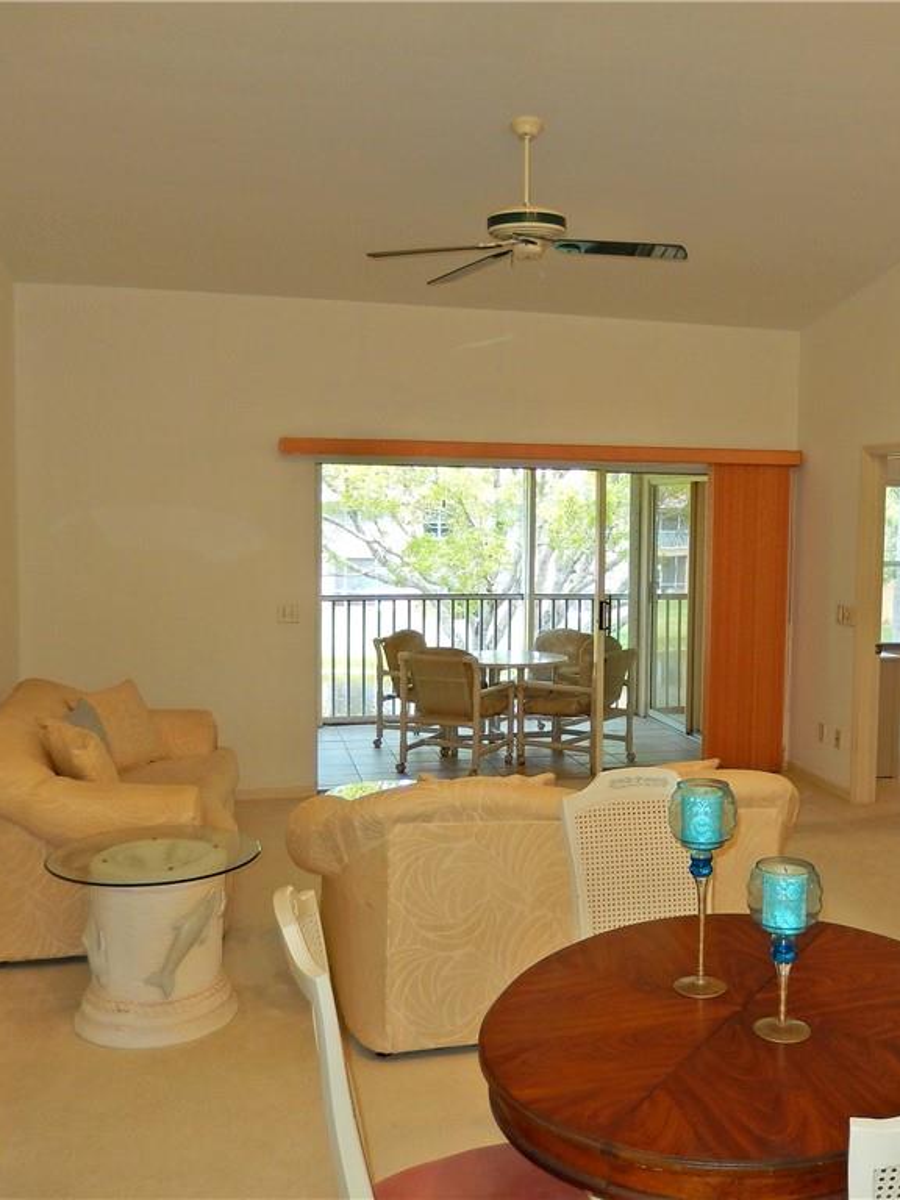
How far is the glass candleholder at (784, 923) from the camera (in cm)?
216.3
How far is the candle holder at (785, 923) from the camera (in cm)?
216.3
